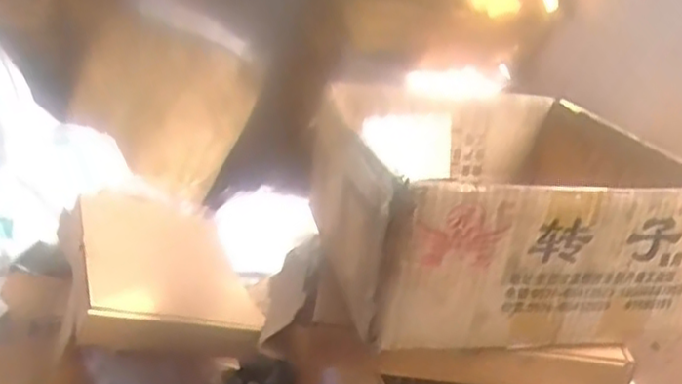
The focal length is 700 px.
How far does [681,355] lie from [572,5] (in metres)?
0.67

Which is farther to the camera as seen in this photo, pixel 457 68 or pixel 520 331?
pixel 457 68

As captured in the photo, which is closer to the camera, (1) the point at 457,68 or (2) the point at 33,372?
(2) the point at 33,372

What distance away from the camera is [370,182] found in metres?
0.54

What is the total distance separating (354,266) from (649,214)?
0.23 m

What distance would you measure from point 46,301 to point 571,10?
1052 millimetres

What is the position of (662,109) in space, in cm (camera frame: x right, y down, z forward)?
(51.9, -13.2, 112.6)

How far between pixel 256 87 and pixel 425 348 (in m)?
1.03

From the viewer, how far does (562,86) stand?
4.464 ft

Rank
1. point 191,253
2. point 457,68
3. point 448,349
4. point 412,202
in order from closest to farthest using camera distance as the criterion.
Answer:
1. point 412,202
2. point 448,349
3. point 191,253
4. point 457,68

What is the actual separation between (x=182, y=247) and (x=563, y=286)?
592mm

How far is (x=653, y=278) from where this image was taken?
0.55 meters

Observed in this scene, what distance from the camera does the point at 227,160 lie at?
1.59 metres

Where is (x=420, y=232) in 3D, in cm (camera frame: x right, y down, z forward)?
(5.6, 2.8, 49.0)

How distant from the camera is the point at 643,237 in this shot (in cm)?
53.3

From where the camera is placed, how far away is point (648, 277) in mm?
552

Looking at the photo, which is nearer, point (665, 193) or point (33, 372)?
point (665, 193)

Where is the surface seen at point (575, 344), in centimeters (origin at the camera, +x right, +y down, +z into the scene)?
(19.2, 12.5, 56.9)

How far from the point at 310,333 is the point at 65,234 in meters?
0.51

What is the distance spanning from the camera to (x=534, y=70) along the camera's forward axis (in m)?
1.37

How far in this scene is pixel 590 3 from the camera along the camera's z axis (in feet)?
4.36

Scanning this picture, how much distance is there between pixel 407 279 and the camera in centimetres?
50.7

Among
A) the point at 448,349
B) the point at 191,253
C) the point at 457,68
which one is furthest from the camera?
the point at 457,68
